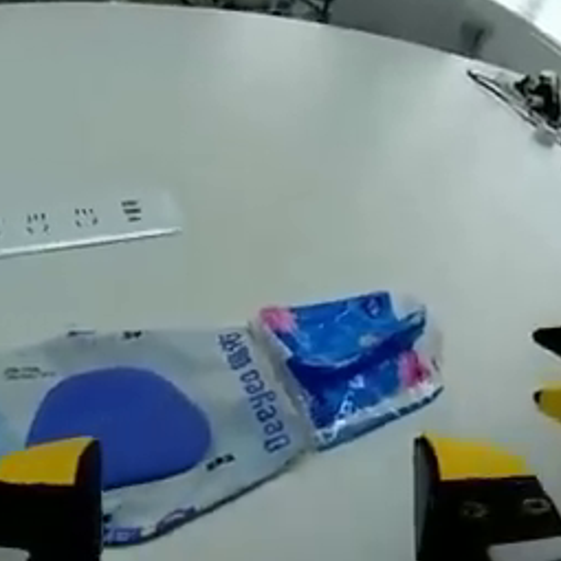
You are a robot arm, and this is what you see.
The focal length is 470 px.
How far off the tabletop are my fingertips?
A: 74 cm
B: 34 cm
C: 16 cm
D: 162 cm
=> C
